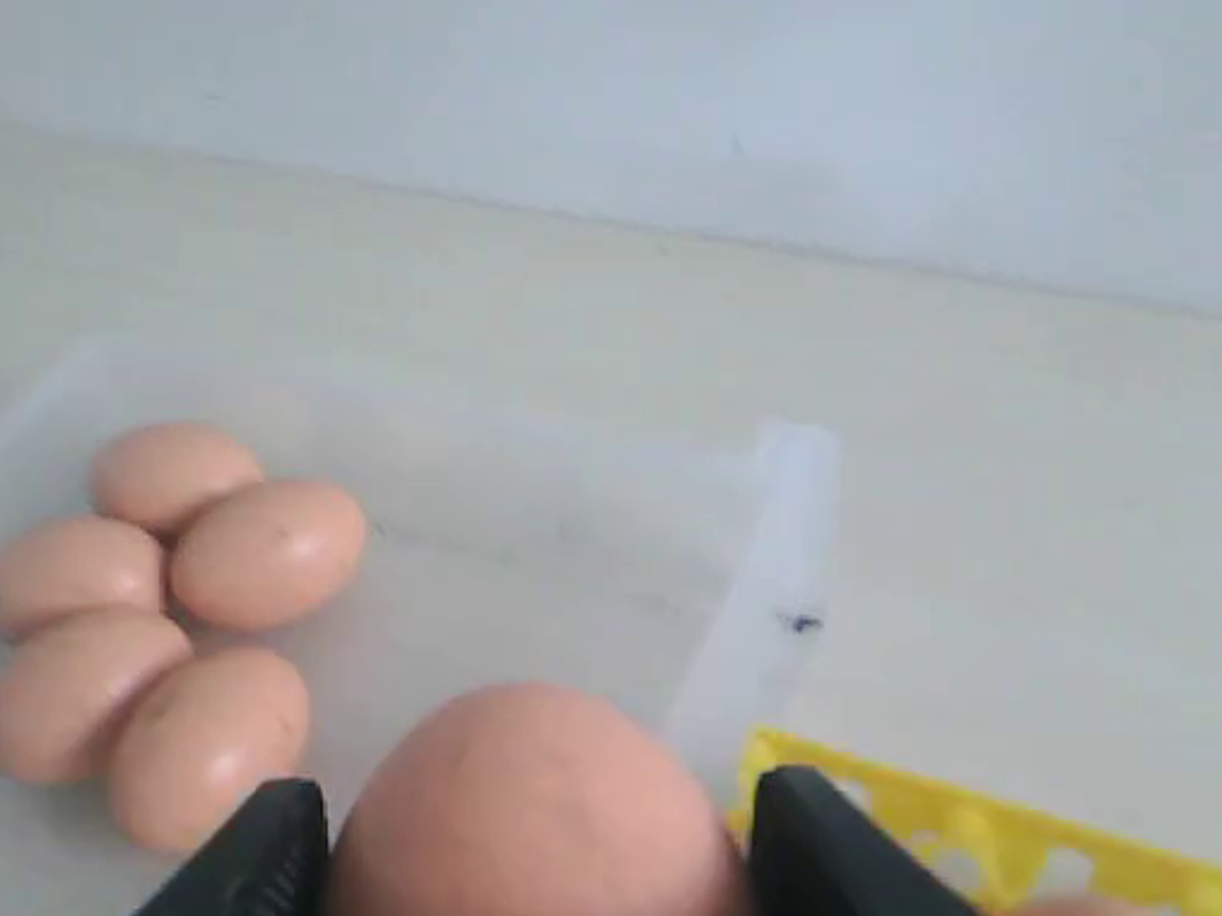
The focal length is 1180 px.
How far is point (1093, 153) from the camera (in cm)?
39.2
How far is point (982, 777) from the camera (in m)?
0.304
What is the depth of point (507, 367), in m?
0.442
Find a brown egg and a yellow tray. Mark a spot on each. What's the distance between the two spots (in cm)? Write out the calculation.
Brown egg: pixel (222, 724), depth: about 28.8 cm
Yellow tray: pixel (1003, 854), depth: about 23.5 cm
Offset in the image plane: about 16.8 cm
Depth offset = 28.8 - 23.5 = 5.3 cm
Straight-line distance = sqrt(offset in the image plane^2 + depth offset^2) = sqrt(16.8^2 + 5.3^2) = 17.6 cm
